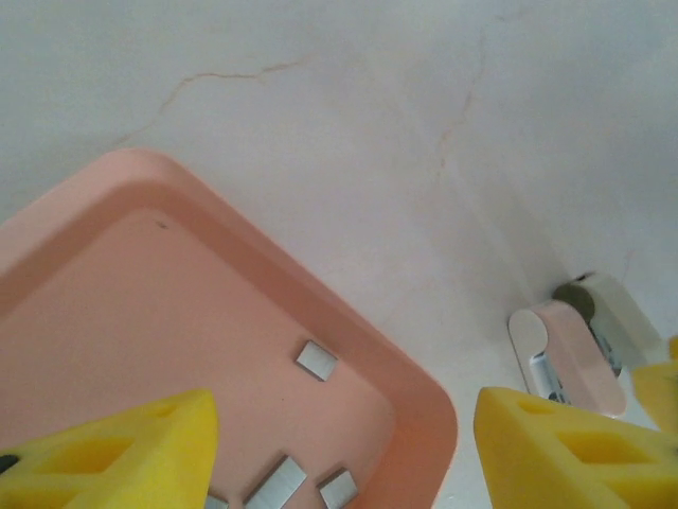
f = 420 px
60 centimeters — is pixel (429, 161) closer than that to the camera? Write 1 for yes and 0 for no.
1
Tell me the distance between the camera and pixel (23, 316).
16.4 centimeters
Please tell me the depth of pixel (374, 69) as seen from the camera.
27.1 centimeters
From this vantage point, how far off is pixel (378, 456)?
19.6 centimeters
Along the viewing direction, how far away is pixel (104, 338)?
17.2 centimeters
Determine whether pixel (189, 15) is positioned at a distance of less than 32 centimeters from the camera. Write 1 for yes and 0 for no.
1
What depth does the camera see pixel (479, 490) at?
21.2 centimeters
